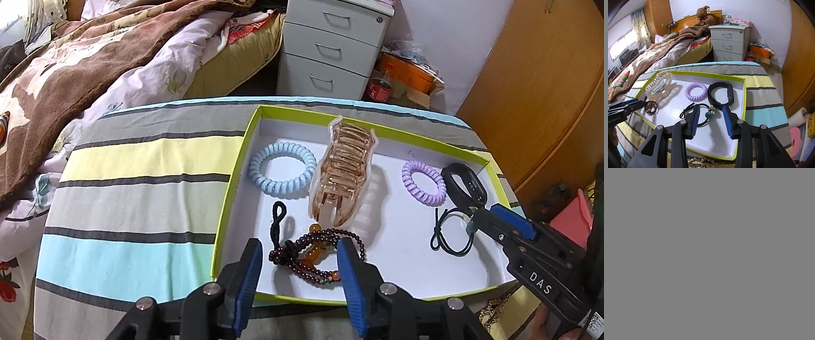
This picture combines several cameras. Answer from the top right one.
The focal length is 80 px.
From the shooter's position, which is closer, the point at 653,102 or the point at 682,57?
the point at 653,102

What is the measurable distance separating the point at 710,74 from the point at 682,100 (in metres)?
0.087

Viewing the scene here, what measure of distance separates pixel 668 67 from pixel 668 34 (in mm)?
1743

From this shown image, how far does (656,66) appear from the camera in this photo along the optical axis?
465 millimetres

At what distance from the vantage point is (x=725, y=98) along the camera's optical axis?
0.544ft

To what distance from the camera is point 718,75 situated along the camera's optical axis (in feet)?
0.572

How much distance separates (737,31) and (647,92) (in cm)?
82.6

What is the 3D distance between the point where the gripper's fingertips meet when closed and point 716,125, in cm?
3.3

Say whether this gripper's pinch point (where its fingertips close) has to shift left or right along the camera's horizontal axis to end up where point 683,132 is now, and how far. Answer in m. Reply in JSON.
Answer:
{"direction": "left", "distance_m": 0.028}

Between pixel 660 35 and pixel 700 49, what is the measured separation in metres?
1.553

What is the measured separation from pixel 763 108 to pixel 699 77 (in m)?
0.165

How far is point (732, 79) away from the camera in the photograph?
6.61 inches

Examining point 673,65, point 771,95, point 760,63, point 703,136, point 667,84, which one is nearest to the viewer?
point 703,136

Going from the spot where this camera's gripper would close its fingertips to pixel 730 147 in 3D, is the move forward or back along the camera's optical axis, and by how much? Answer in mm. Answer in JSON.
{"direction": "back", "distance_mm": 30}

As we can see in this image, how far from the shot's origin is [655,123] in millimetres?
135

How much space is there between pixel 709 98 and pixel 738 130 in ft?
0.299

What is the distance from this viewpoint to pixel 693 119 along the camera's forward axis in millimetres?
82

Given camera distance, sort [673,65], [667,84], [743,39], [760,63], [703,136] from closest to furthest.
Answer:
[703,136] < [667,84] < [673,65] < [743,39] < [760,63]

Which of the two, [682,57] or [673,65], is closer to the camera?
[673,65]

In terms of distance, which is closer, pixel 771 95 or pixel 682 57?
pixel 771 95

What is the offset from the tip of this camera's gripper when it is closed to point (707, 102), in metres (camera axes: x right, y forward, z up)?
(-0.008, 0.034, 0.003)

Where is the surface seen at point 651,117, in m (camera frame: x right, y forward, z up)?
(-0.147, 0.145, -0.077)

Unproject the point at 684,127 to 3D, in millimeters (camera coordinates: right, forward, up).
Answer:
(-27, 71, -42)

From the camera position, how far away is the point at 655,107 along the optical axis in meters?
0.160

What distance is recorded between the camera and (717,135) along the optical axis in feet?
0.382

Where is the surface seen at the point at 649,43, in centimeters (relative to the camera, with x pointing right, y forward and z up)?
(-189.2, 160.6, 133.5)

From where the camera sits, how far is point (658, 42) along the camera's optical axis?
124.5 centimetres
